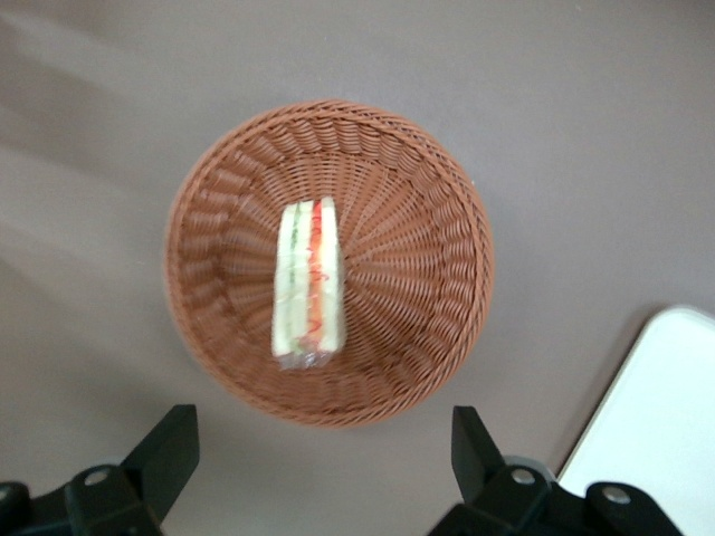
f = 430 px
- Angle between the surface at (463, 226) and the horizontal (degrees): 66 deg
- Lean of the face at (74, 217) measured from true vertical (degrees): 90 deg
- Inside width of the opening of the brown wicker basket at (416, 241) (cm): 27 cm
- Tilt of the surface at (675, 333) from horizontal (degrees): 0 deg
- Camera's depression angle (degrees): 81 deg
